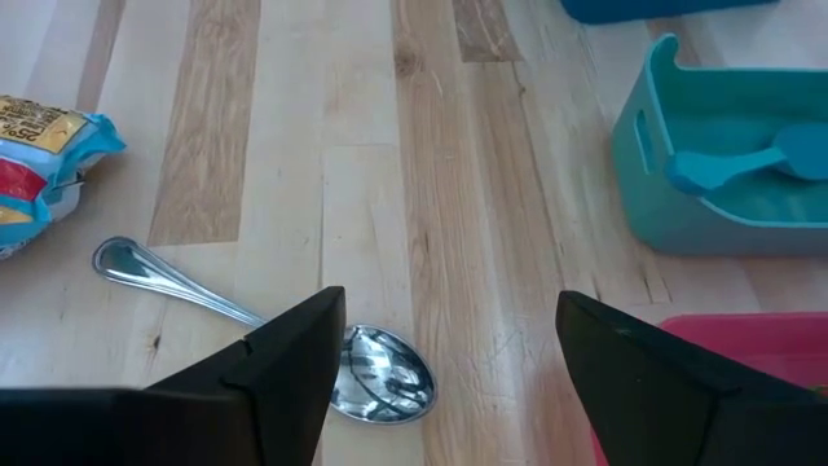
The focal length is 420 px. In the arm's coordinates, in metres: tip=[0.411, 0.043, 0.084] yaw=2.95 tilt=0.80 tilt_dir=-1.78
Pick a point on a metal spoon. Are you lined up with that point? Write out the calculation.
Metal spoon: at (369, 377)
Where the gripper would land if lowered vertically: (432, 361)
Gap right in the picture: about -0.028 m
Gap up in the picture: about -0.009 m
Picture right, in the arm's axes = (cos(yaw), sin(yaw)) = (cos(2.95), sin(2.95)) = (-0.982, 0.190)
Picture up, in the arm's axes = (-sin(yaw), cos(yaw)) = (-0.190, -0.982)
Move = gap right * picture right + gap up * picture up = -0.028 * (-0.982, 0.190) + (-0.009) * (-0.190, -0.982) = (0.029, 0.004) m
New position = tip + move = (0.411, 0.043) + (0.029, 0.004) = (0.440, 0.047) m
Distance to move = sqrt(0.029^2 + 0.004^2) = 0.029 m
Lined up (within 0.02 m)? 0.029 >= 0.02, so no
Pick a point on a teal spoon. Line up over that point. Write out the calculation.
Teal spoon: at (738, 161)
Where the gripper would land if lowered vertically: (432, 361)
Gap right in the picture: about 0.133 m
Gap up in the picture: about 0.079 m
Picture right, in the arm's axes = (cos(yaw), sin(yaw)) = (cos(2.95), sin(2.95)) = (-0.982, 0.190)
Picture up, in the arm's axes = (-sin(yaw), cos(yaw)) = (-0.190, -0.982)
Move = gap right * picture right + gap up * picture up = 0.133 * (-0.982, 0.190) + 0.079 * (-0.190, -0.982) = (-0.146, -0.052) m
New position = tip + move = (0.411, 0.043) + (-0.146, -0.052) = (0.265, -0.009) m
Distance to move = sqrt((-0.146)^2 + (-0.052)^2) = 0.155 m
Lined up before moving (within 0.02 m)? 0.155 >= 0.02, so no
